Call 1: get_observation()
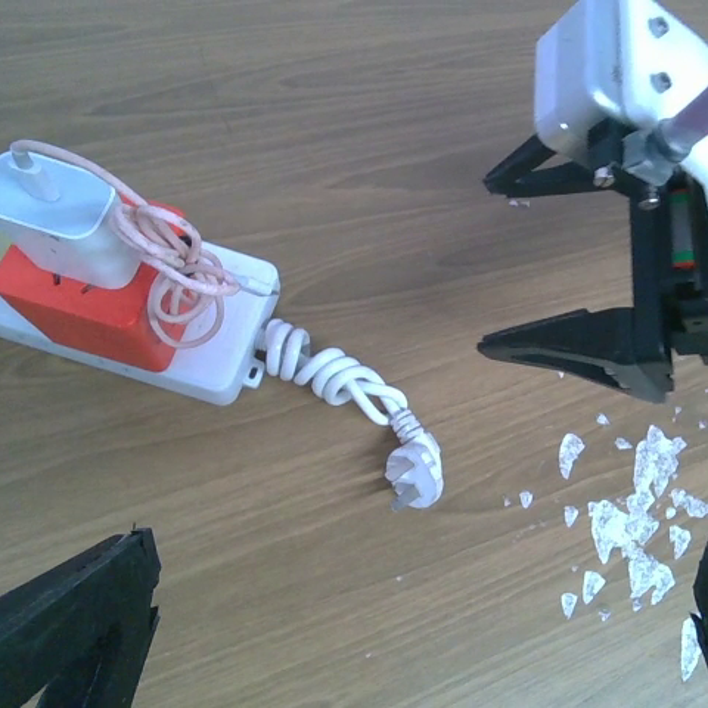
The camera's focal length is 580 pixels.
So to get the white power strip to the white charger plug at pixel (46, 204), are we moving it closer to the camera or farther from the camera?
Closer.
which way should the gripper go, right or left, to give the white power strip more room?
Right.
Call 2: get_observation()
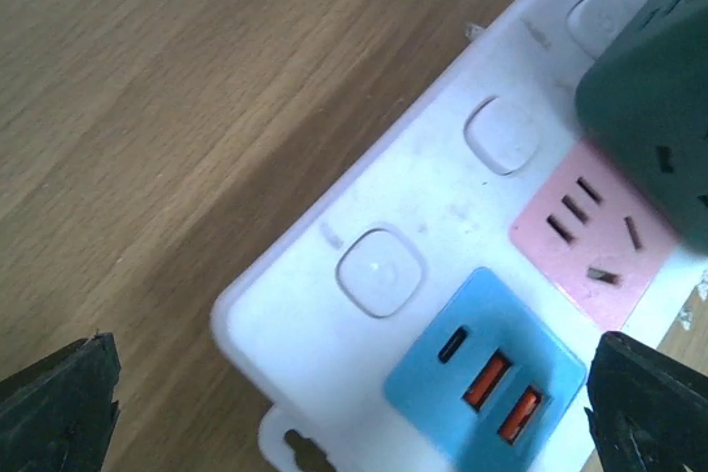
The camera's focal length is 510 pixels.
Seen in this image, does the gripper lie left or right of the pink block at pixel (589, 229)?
Left.
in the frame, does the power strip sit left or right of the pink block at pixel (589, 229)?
Left.
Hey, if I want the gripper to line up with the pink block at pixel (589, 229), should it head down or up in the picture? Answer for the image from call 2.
Up.
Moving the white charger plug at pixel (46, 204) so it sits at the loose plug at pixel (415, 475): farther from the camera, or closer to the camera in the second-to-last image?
Farther.
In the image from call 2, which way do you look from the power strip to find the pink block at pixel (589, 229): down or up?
Up.
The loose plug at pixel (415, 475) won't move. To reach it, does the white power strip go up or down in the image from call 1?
Down.
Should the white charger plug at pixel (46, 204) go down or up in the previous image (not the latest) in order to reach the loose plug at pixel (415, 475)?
Down.
